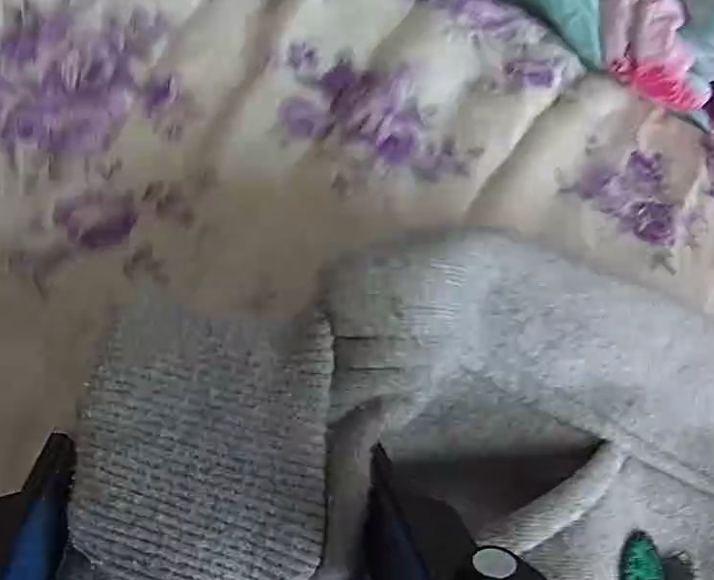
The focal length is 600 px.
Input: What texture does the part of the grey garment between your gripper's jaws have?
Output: It has a ribbed, knitted texture.
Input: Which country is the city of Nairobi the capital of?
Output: Nairobi is the capital of Kenya.
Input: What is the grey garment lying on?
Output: The grey garment is lying on a cream-coloured fabric with a purple floral print.
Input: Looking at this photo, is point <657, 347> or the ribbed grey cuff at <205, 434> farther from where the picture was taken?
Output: point <657, 347>
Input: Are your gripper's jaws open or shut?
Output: Open, on either side of the fabric
